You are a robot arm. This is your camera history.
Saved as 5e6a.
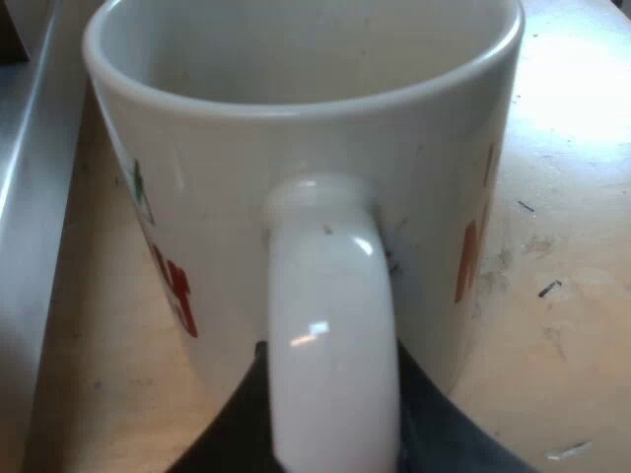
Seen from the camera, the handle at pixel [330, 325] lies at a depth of 0.079 m.
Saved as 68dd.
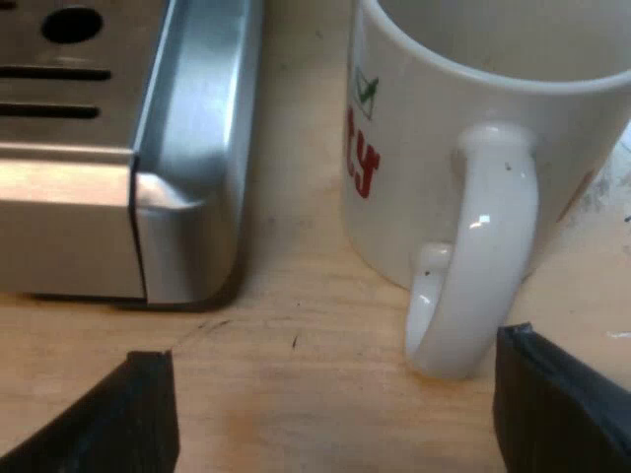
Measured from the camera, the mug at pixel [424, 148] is 0.155 m away.
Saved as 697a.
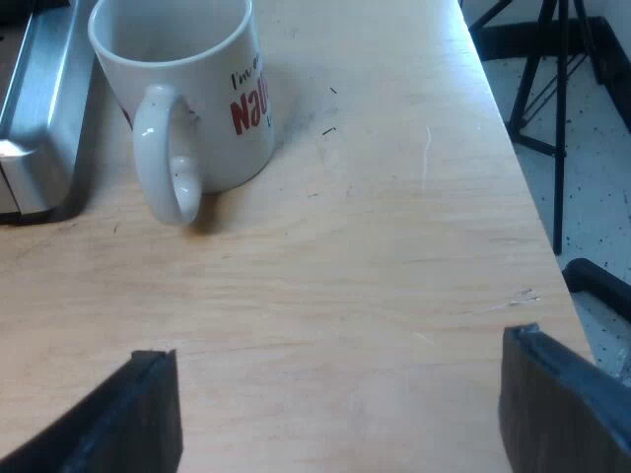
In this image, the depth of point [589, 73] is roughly 1.605 m.
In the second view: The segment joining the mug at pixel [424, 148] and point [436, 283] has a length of 0.051 m.
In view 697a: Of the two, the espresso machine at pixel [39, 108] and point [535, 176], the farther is point [535, 176].
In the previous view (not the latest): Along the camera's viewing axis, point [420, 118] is 0.149 m out.
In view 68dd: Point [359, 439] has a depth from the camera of 0.186 m.
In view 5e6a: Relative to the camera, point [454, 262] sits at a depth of 0.136 m.
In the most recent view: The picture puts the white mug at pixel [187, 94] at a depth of 0.294 m.
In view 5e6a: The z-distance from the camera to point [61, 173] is 0.190 m.
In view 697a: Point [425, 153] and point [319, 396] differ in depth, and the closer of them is point [319, 396].
